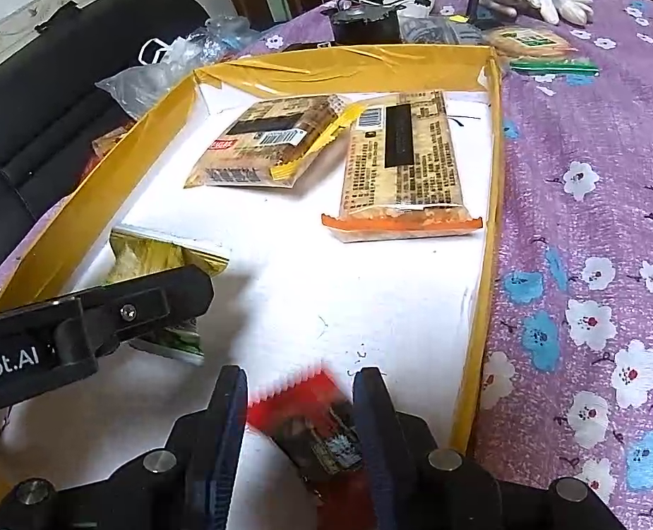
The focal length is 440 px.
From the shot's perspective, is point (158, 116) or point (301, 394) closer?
point (301, 394)

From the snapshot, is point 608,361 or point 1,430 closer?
point 608,361

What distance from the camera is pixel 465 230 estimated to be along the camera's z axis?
184mm

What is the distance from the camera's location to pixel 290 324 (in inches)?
7.15

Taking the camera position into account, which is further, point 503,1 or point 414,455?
point 503,1

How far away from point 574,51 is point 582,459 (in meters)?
0.32

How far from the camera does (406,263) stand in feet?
0.62

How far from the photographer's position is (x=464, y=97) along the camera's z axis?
257 mm

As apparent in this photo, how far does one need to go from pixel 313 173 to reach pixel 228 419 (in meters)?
0.18

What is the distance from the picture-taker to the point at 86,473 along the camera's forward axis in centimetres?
15.0

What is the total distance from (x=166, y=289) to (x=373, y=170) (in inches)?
4.52

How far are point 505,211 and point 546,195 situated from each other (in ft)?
0.10

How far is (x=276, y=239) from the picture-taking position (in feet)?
0.71

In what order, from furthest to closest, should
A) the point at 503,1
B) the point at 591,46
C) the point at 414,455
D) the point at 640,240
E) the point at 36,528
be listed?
the point at 503,1
the point at 591,46
the point at 640,240
the point at 414,455
the point at 36,528

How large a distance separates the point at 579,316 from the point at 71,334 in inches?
6.73

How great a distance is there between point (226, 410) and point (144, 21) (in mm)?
1361

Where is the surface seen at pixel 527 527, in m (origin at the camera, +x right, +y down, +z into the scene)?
(0.039, 0.049, 0.065)

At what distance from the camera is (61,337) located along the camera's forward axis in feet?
0.26

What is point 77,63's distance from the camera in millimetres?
954

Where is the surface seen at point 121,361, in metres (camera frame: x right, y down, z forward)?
(-0.097, 0.046, 0.187)

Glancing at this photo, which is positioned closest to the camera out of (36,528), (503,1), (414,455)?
(36,528)

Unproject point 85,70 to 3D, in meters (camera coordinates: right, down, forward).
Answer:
(-0.649, -0.538, 0.970)

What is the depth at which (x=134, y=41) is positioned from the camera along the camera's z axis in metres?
1.07
